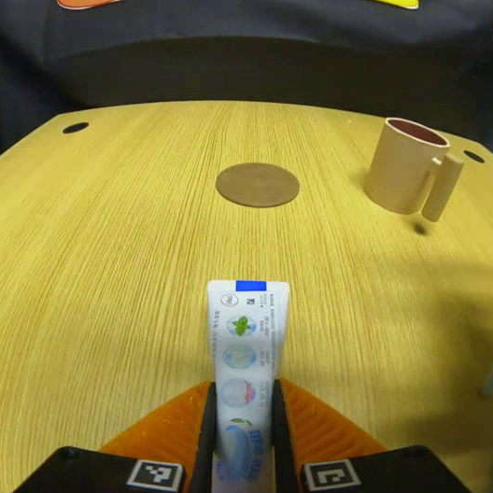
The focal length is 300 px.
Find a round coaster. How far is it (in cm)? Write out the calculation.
Position in the image: (258, 183)
Endpoints: (216, 185), (300, 185)
Size in the image = 300 - 216 = 84 px
True size ≈ 8.9 cm
Depth = focal length * true size / size in the image = 300 * 8.9 / 84 = 31.8 cm
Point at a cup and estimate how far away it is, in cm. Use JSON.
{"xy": [407, 166], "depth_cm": 24.2}
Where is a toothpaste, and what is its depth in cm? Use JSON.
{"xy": [246, 362], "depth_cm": 12.8}
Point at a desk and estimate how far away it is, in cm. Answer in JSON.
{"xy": [47, 297], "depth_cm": 19.8}
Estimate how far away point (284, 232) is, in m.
0.258
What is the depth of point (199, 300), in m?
0.207
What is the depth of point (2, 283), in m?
0.201
